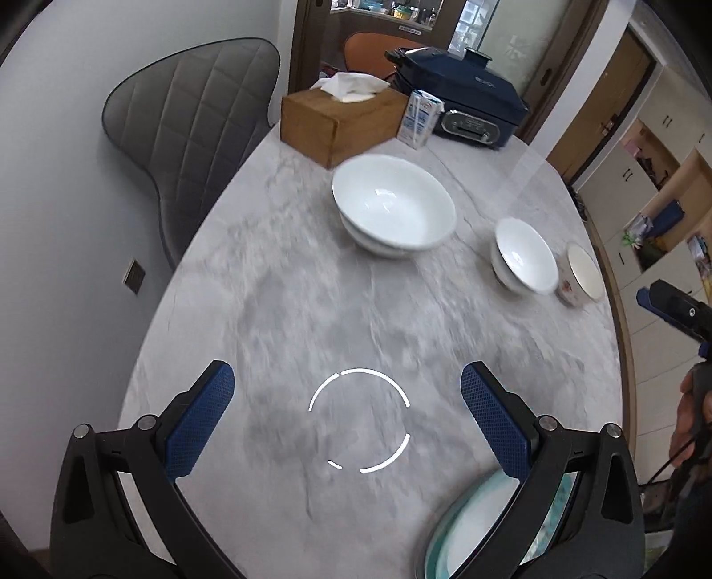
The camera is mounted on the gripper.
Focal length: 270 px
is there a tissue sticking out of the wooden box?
Yes, a white one.
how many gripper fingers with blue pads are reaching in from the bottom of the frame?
There are two.
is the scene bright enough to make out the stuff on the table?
Yes, it's lit well enough to see the tabletop items clearly.
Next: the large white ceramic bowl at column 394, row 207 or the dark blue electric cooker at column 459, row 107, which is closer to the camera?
Of the dark blue electric cooker at column 459, row 107 and the large white ceramic bowl at column 394, row 207, the one nearer the lens is the large white ceramic bowl.
